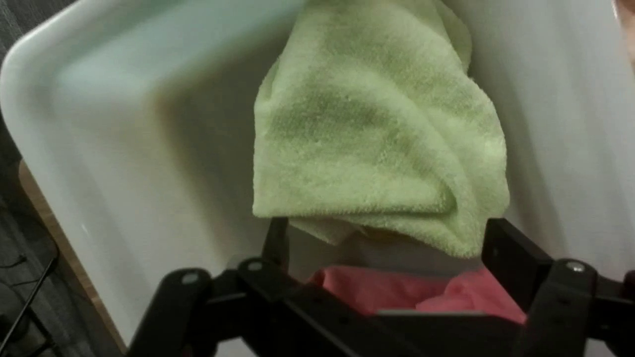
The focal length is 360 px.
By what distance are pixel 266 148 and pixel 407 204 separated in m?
0.082

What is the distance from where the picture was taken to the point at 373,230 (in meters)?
0.266

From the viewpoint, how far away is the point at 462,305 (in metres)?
0.211

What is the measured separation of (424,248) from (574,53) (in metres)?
0.156

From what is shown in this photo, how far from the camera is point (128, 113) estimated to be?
0.243 meters

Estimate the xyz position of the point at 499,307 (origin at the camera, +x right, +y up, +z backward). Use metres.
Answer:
(0.099, -0.070, -0.200)

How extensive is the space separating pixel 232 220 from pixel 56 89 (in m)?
0.141

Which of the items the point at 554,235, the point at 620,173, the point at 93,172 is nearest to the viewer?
the point at 620,173

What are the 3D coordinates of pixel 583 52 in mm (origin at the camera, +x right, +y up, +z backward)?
(104, 50, -143)

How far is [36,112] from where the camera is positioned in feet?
0.622

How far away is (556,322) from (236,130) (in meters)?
0.228

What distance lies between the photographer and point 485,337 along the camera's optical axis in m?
0.087

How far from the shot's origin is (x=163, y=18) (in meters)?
0.187

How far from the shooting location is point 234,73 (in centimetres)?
25.6

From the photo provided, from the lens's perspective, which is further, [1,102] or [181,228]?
[181,228]

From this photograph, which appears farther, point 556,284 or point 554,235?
point 554,235

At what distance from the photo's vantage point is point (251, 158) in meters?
0.272

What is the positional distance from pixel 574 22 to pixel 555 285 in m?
0.104

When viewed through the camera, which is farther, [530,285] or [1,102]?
[1,102]

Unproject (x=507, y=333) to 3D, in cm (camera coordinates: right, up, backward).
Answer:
(4.6, -3.7, -8.8)

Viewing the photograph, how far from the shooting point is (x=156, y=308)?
95mm

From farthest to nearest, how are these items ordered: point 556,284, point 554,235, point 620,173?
point 554,235, point 620,173, point 556,284

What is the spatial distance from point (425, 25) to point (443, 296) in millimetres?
160
